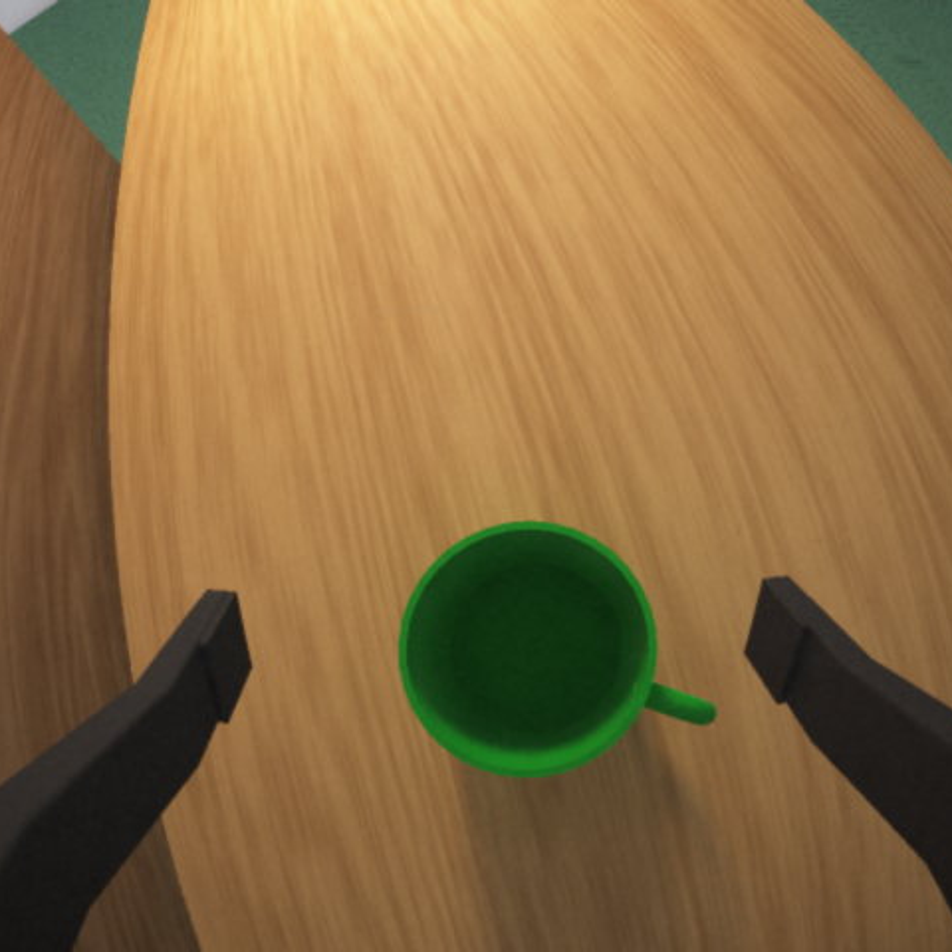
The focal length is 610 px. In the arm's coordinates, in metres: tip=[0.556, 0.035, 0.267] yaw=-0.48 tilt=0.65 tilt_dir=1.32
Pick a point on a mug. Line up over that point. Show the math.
Mug: at (532, 651)
Going straight down, the gripper lands at: (538, 639)
Gap right in the image ≈ -0.003 m
Gap up in the image ≈ -0.006 m
Image right, in the arm's axes = (cos(yaw), sin(yaw)) = (cos(-0.48), sin(-0.48)) = (0.887, -0.462)
Image up, in the arm's axes = (-sin(yaw), cos(yaw)) = (0.462, 0.887)
Move = gap right × image right + gap up × image up = -0.003 × (0.887, -0.462) + (-0.006) × (0.462, 0.887) = (-0.005, -0.004) m
Target = tip + move = (0.556, 0.035) + (-0.005, -0.004) = (0.551, 0.031) m
Length of the move = √((-0.005)² + (-0.004)²) = 0.006 m
Lined up before moving (within 0.02 m)? 0.006 < 0.02, so yes
